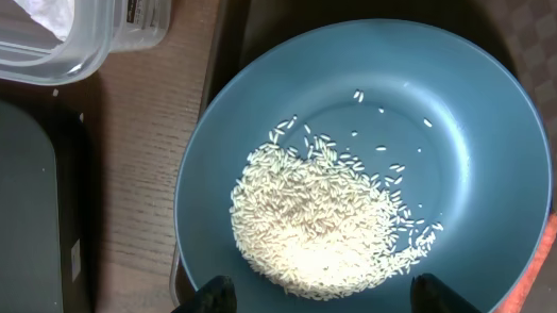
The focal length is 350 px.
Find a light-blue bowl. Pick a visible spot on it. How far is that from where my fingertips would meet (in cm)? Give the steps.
Where the fingertips would meet: at (321, 292), depth ≈ 9.5 cm
Light-blue bowl: at (424, 75), depth ≈ 19.0 cm
Forward = object depth - fingertip depth = 19.0 - 9.5 = 9.5 cm
Right of the fingertips ≈ 5.6 cm
Down from the fingertips ≈ -8.6 cm
Distance = √(forward² + right² + down²) = √(9.5² + 5.6² + (-8.6)²) = 14.0 cm
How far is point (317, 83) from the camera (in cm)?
19.5
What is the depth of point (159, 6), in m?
0.163
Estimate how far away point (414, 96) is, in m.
0.205
